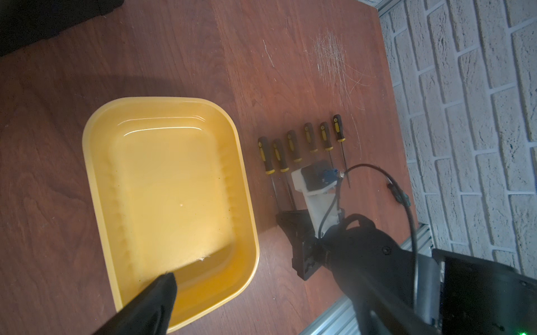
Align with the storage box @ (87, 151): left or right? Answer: left
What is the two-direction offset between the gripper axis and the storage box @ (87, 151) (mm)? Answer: left by 173 millimetres, up by 22 millimetres
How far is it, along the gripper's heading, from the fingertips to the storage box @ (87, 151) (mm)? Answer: about 109 millimetres
